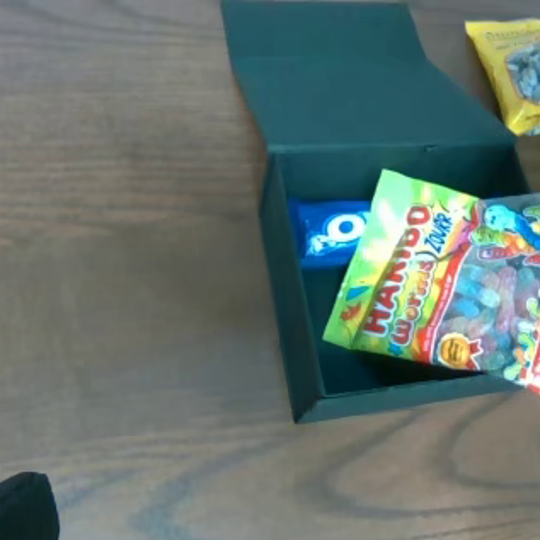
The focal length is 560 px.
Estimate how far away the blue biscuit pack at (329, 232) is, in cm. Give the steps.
Real size ≈ 5.0 cm
Opposite edges: (329, 267), (330, 202)
Size in the image = √((330 − 329)² + (267 − 202)²) = 65 px
Distance from the camera = focal length × real size / size in the image = 560 × 5.0 / 65 = 43.1 cm
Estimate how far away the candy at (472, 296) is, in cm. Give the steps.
Real size ≈ 11.8 cm
Opposite edges: (453, 366), (499, 198)
Size in the image = √((499 − 453)² + (366 − 198)²) = 174 px
Distance from the camera = focal length × real size / size in the image = 560 × 11.8 / 174 = 38.0 cm
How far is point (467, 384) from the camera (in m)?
0.368
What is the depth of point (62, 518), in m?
0.352
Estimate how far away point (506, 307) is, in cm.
35.2
